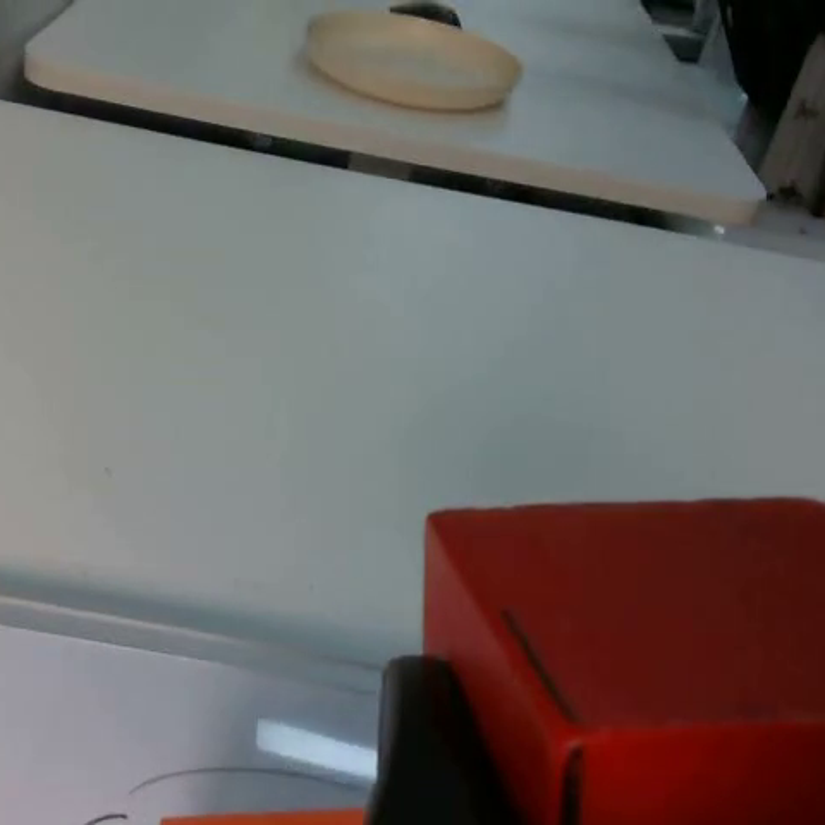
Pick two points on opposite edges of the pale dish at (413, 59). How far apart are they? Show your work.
Actual span ≈ 18.7 cm
Edges: (307, 38), (515, 84)
Span in pixels = sqrt((515 - 307)^2 + (84 - 38)^2) = 213 px
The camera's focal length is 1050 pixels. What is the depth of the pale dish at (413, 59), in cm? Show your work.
Distance = focal length * actual span / span in pixels = 1050 * 18.7 / 213 = 92.2 cm
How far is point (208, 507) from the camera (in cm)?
40.2
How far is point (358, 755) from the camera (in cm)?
31.5
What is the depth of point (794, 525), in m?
0.11
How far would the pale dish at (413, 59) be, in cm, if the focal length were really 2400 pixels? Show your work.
Distance = focal length * actual span / span in pixels = 2400 * 18.7 / 213 = 210.7 cm
